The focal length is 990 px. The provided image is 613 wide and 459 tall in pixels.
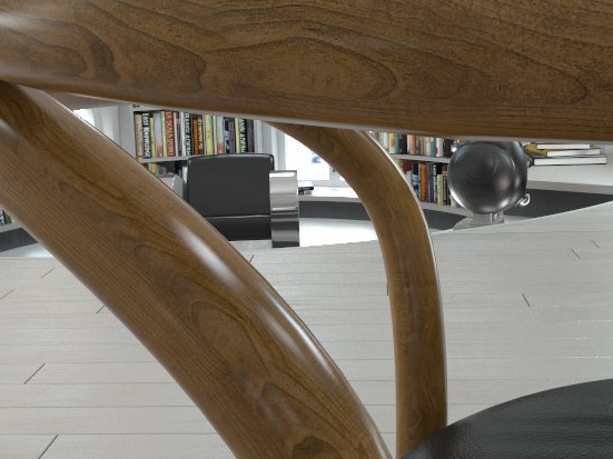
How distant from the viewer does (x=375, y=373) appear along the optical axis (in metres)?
2.06

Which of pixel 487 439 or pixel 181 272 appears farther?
pixel 487 439

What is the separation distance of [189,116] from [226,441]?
7.36 metres

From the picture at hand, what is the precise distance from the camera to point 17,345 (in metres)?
2.34

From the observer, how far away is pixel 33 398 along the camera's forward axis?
1992 millimetres

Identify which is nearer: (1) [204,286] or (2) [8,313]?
(1) [204,286]

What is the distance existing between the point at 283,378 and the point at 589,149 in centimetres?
502

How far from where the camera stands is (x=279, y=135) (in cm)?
799

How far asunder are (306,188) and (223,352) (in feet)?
24.2

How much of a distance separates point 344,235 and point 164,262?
6678 mm

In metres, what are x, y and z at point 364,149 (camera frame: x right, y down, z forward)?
(0.03, -0.05, 0.58)

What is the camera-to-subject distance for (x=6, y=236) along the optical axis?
22.2 feet

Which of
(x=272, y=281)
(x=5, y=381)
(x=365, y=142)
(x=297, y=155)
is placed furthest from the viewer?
(x=297, y=155)

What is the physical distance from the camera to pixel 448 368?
6.82ft

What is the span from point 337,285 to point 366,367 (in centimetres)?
70

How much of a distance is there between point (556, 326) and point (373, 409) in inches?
26.2

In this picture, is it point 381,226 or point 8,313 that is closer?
point 381,226

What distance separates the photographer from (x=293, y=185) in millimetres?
5275

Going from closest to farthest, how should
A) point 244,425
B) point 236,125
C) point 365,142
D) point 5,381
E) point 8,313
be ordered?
point 244,425 < point 365,142 < point 5,381 < point 8,313 < point 236,125

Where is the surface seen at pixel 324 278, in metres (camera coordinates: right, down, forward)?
(0.05, 0.14, 2.87)

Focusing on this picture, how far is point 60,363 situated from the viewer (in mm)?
2196

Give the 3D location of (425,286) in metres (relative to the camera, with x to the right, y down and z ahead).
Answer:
(0.07, 0.03, 0.58)

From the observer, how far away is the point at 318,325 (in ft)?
7.94
